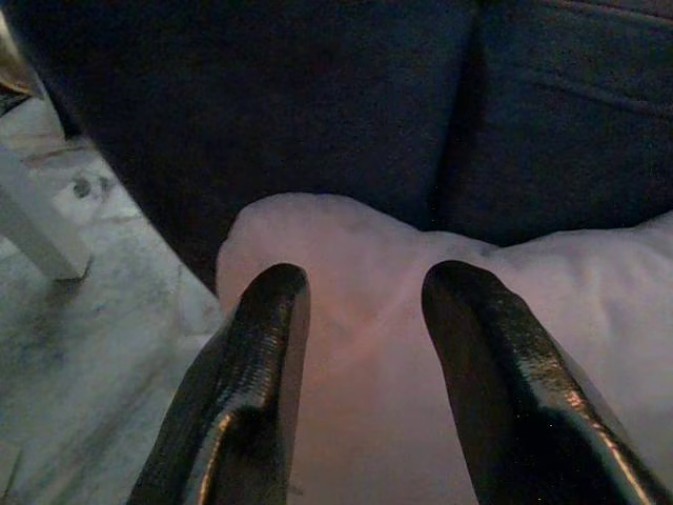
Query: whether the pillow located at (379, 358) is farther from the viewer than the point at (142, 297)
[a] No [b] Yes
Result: [a]
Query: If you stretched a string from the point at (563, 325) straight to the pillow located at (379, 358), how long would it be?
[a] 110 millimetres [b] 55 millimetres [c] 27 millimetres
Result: [a]
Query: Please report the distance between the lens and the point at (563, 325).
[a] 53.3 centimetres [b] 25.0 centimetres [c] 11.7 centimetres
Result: [b]
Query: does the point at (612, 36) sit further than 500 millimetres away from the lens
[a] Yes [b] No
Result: [b]
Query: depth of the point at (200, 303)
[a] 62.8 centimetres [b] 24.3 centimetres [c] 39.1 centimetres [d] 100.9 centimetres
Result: [a]
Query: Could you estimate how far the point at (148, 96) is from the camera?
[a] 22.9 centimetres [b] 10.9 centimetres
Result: [a]
